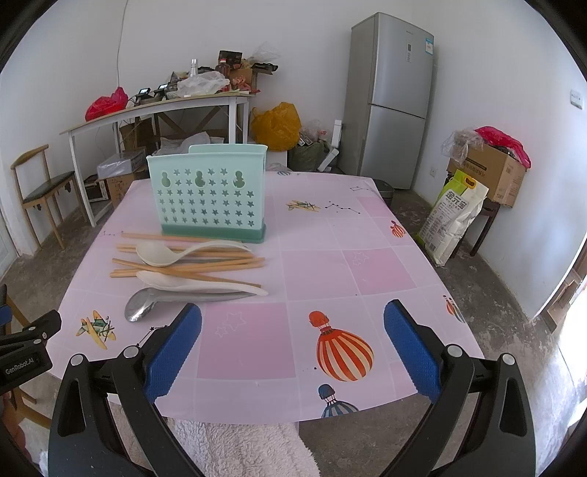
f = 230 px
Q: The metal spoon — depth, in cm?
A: That's 21.6 cm.
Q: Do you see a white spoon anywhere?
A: yes
